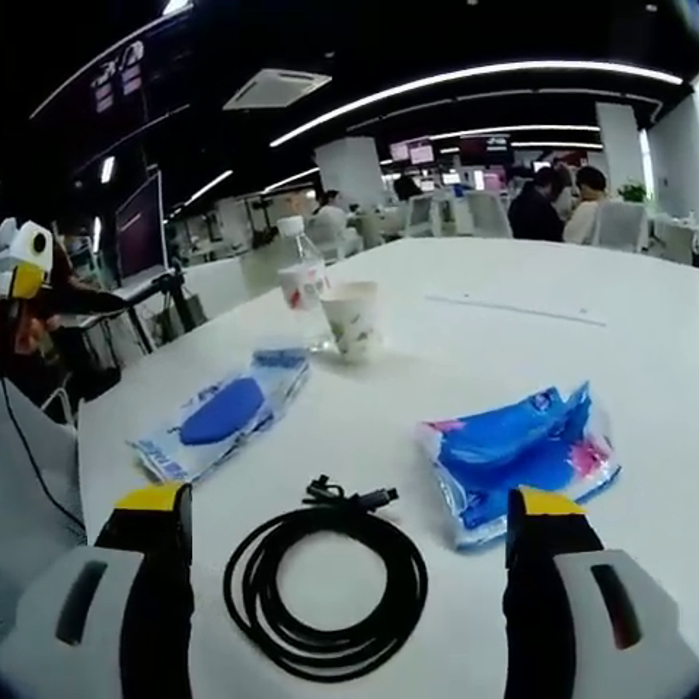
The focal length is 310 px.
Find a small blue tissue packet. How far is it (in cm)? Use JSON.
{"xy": [236, 408], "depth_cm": 30.3}
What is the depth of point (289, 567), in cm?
15.2
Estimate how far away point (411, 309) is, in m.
0.470
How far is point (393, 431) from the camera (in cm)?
24.5
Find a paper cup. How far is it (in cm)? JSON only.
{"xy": [350, 305], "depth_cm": 31.6}
